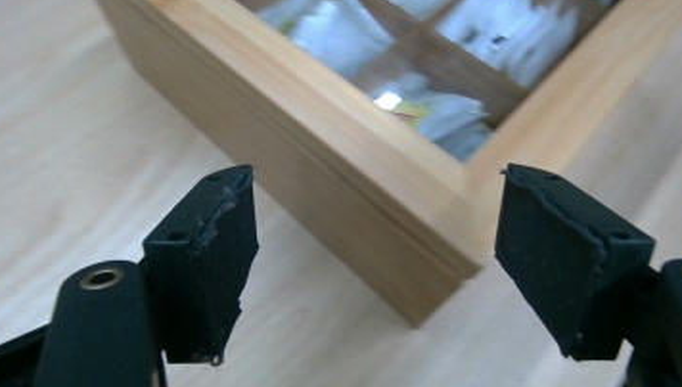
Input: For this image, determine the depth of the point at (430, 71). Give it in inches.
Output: 7.3in
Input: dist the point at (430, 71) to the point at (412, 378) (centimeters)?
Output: 13.5cm
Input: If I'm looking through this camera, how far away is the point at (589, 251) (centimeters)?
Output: 7.1cm
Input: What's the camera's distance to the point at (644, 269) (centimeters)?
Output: 7.0cm
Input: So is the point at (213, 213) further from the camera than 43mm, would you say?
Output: yes
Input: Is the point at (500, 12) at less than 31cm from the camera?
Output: yes
